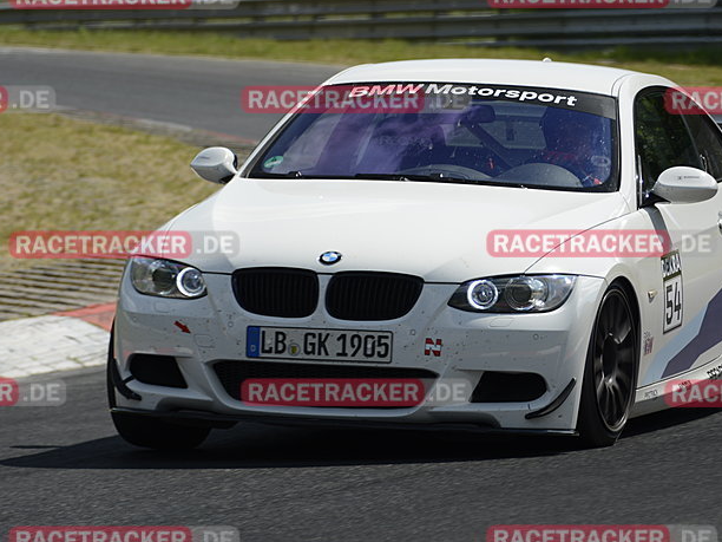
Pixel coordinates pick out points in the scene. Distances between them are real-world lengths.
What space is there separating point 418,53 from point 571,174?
41.3 meters

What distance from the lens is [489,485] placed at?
11.8 m

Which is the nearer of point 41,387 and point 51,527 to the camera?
point 51,527

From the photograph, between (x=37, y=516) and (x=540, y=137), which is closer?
(x=37, y=516)

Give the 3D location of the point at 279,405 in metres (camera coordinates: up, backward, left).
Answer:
(-0.52, -12.61, 0.32)

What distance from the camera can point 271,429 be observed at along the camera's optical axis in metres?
14.9

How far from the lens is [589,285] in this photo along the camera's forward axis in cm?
1233

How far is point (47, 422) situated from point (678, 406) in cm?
310

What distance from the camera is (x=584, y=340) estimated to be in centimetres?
1228

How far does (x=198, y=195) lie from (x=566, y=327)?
18.5 m

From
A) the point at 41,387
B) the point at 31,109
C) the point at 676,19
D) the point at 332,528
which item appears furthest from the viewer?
the point at 676,19

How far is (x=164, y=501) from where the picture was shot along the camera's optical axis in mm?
11710

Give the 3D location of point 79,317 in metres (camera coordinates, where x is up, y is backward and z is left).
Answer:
(-0.30, -21.30, 1.84)

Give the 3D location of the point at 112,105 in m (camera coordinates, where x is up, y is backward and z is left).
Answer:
(2.25, -44.41, 3.38)

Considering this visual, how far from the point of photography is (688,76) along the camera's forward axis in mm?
46724

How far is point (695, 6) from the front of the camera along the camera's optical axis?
168 feet

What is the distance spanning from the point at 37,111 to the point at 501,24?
14182 mm

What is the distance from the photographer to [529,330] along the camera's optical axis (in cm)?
1211

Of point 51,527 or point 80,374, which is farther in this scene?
point 80,374

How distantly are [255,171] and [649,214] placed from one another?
201 centimetres

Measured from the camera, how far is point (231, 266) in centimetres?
1261

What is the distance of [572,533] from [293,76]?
39.4 metres

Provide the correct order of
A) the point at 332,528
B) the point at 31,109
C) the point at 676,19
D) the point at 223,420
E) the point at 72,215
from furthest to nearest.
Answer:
the point at 676,19 > the point at 31,109 > the point at 72,215 > the point at 223,420 > the point at 332,528
